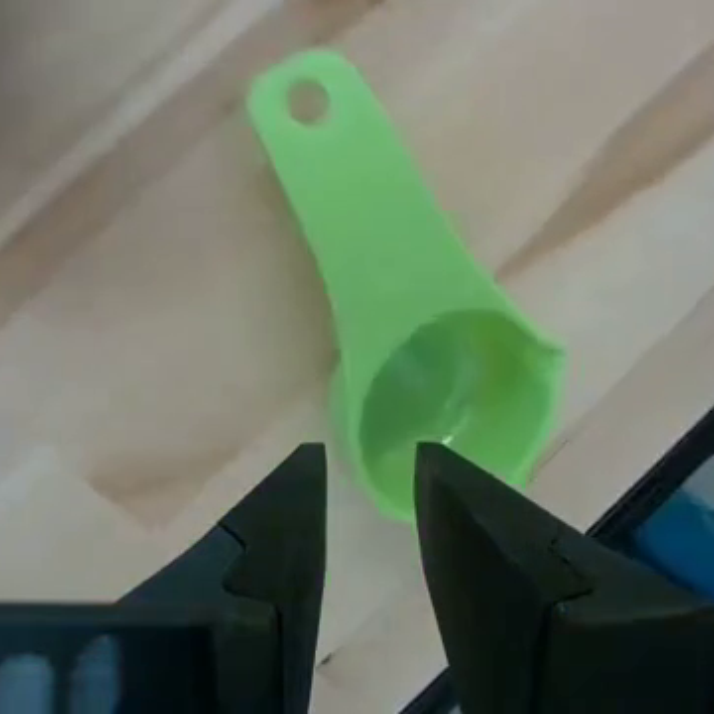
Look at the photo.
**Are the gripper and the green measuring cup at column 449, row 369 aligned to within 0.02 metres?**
no

